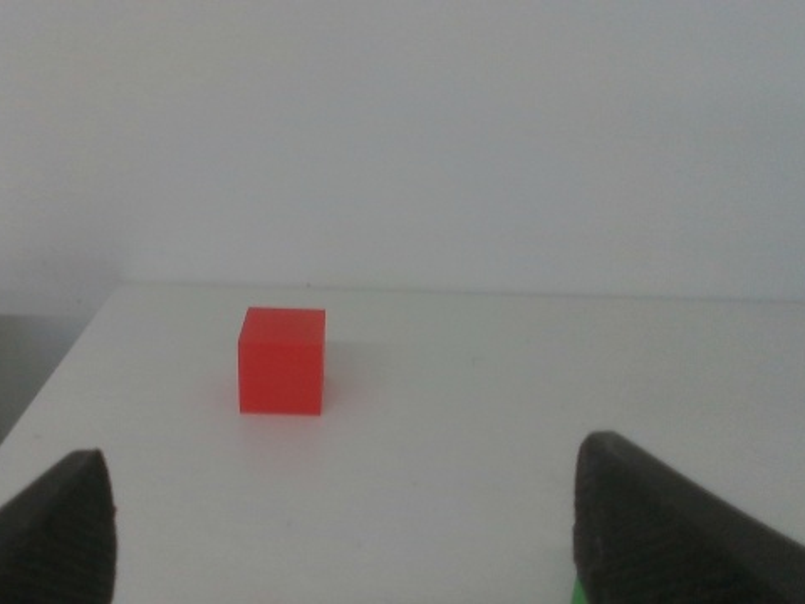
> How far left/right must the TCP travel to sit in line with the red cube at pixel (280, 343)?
Left 1.2 in.
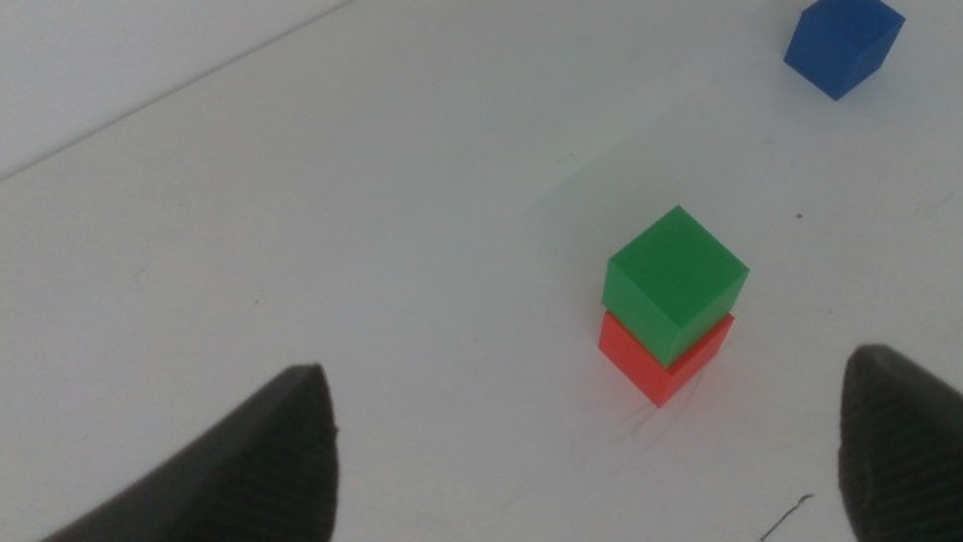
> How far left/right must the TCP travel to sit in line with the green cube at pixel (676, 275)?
Right 1.9 in.
